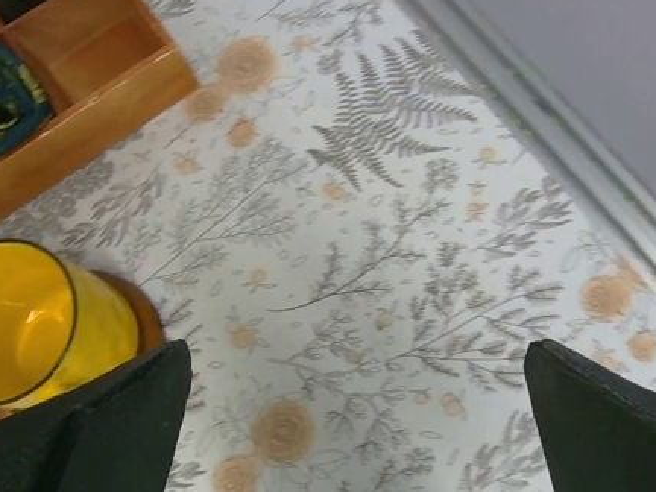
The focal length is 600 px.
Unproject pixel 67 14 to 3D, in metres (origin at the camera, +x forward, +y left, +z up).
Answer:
(0.433, 0.182, 0.161)

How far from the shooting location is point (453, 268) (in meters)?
0.387

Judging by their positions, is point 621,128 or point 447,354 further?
point 621,128

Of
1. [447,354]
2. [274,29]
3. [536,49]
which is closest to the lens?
[447,354]

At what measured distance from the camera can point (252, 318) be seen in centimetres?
39.2

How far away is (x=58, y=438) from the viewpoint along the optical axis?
88mm

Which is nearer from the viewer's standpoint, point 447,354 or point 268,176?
point 447,354

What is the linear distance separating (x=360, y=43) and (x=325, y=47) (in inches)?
1.02

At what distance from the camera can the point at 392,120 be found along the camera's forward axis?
423 mm

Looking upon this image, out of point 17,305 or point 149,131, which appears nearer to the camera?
point 17,305

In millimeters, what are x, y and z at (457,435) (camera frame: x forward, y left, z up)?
(355, -80, -116)

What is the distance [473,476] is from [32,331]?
0.294 m

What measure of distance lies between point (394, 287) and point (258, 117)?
0.158m

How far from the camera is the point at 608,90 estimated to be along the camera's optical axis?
387 millimetres

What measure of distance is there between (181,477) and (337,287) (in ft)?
0.507

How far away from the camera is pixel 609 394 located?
0.329 ft

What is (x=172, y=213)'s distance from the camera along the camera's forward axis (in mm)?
422

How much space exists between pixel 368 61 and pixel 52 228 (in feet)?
0.835

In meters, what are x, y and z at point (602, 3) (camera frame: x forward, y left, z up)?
(0.351, -0.163, 0.144)

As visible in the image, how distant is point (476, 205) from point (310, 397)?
0.167m

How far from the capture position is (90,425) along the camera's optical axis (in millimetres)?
96

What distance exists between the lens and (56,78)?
442mm

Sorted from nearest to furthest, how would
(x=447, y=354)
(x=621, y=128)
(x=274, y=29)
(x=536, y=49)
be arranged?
(x=447, y=354) → (x=621, y=128) → (x=536, y=49) → (x=274, y=29)
